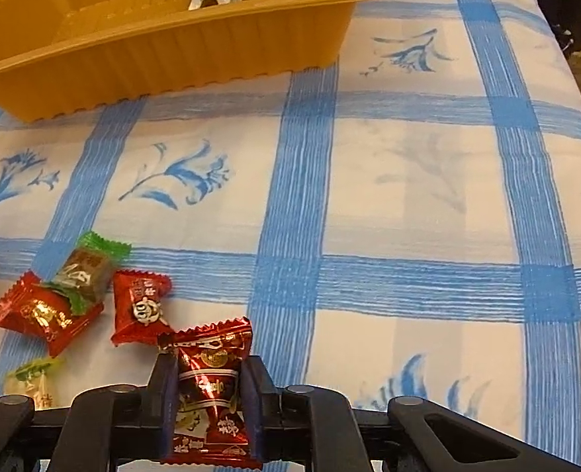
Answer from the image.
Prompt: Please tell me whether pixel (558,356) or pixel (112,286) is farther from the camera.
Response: pixel (112,286)

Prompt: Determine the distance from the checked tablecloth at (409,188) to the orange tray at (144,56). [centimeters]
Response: 16 cm

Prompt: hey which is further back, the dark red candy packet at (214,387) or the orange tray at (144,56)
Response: the orange tray

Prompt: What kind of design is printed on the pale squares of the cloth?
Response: Blue floral sprigs

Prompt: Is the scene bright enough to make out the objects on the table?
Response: Yes, it's lit well enough

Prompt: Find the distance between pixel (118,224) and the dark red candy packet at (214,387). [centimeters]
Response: 14 cm

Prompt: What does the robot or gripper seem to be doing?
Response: Picking up a small wrapped packet

